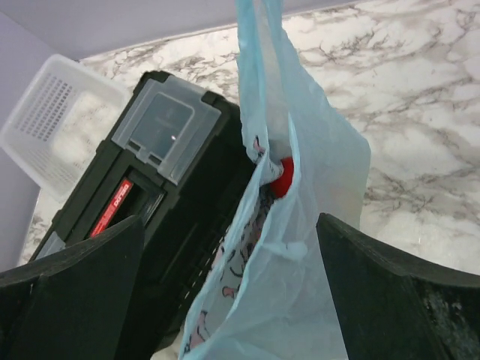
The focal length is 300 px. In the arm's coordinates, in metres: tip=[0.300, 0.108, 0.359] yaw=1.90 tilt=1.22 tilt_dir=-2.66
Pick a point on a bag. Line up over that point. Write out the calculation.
Bag: pixel (262, 307)
Spot straight below the gripper: (288, 243)
Error right in the picture ≈ -0.030 m
Error up in the picture ≈ -0.052 m
Picture right, in the arm's axes = (cos(yaw), sin(yaw)) = (cos(1.90), sin(1.90)) = (-0.323, 0.946)
Picture up, in the arm's axes = (-sin(yaw), cos(yaw)) = (-0.946, -0.323)
Move = error right × picture right + error up × picture up = -0.030 × (-0.323, 0.946) + (-0.052) × (-0.946, -0.323) = (0.059, -0.012) m
Target = tip + move = (0.300, 0.108) + (0.059, -0.012) = (0.359, 0.096) m
Length of the move = √(0.059² + (-0.012)²) = 0.060 m
Already lined up (within 0.02 m)? 0.060 ≥ 0.02, so no
